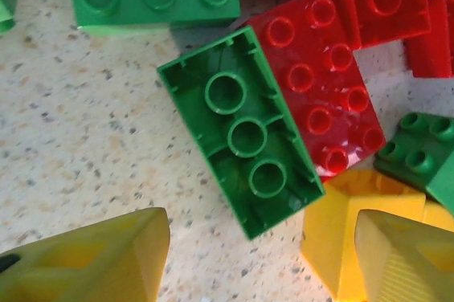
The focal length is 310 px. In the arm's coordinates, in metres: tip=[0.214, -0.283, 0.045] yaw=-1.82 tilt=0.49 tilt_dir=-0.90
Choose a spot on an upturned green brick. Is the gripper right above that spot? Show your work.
Upturned green brick: pixel (241, 140)
Going straight down, the gripper lands at: (250, 210)
Offset right in the picture ≈ -0.003 m
Offset up in the picture ≈ 0.024 m
Picture right, in the arm's axes = (cos(yaw), sin(yaw)) = (cos(-1.82), sin(-1.82)) = (-0.247, -0.969)
Picture up, in the arm's axes = (-sin(yaw), cos(yaw)) = (0.969, -0.247)
Move = offset right × picture right + offset up × picture up = -0.003 × (-0.247, -0.969) + 0.024 × (0.969, -0.247) = (0.024, -0.003) m
Goal = tip + move = (0.214, -0.283) + (0.024, -0.003) = (0.238, -0.286) m
Distance to move = √(0.024² + (-0.003)²) = 0.024 m
Lined up (within 0.02 m)? 0.024 ≥ 0.02, so no
